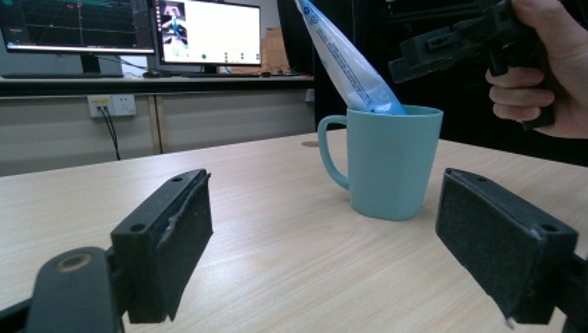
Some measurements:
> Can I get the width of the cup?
approximately 10.6 cm
